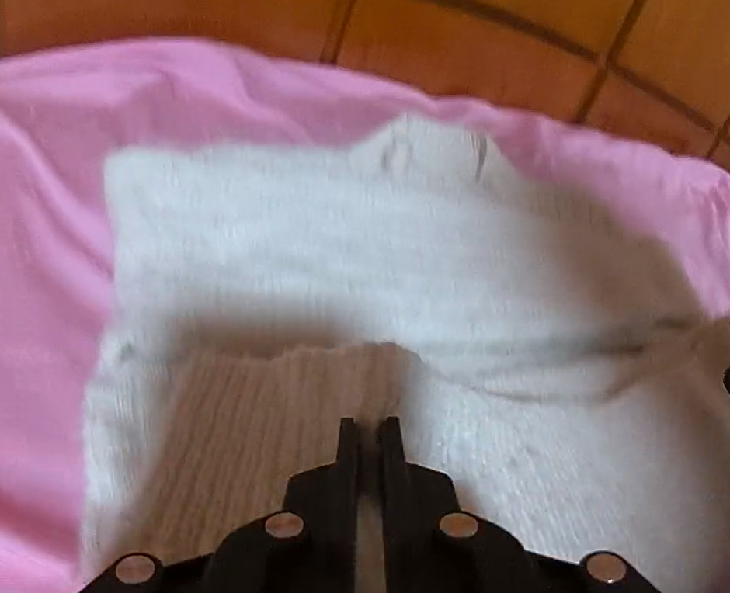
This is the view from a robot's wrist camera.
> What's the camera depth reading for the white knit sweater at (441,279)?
approximately 263 mm
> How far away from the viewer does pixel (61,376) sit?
approximately 185 mm
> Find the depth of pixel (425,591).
approximately 66 mm
